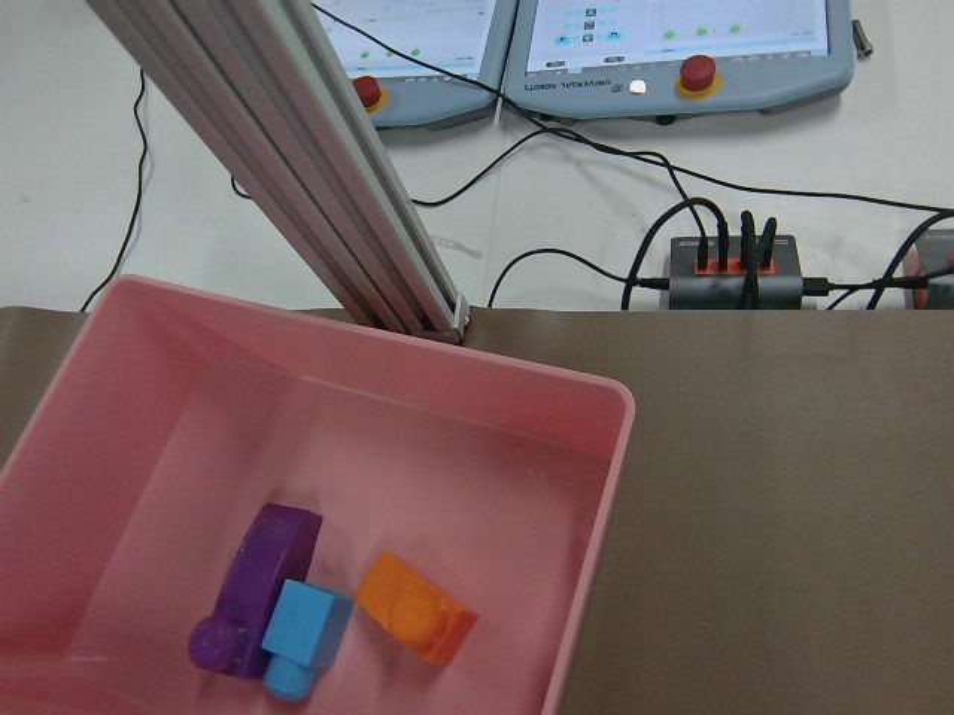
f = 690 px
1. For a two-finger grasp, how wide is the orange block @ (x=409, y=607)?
Approximately 3.2cm.
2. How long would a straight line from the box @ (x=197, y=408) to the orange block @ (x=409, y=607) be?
Approximately 23.3cm.
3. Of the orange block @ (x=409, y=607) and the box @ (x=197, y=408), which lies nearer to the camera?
The orange block.
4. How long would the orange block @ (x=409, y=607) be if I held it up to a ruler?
Approximately 6.4cm.
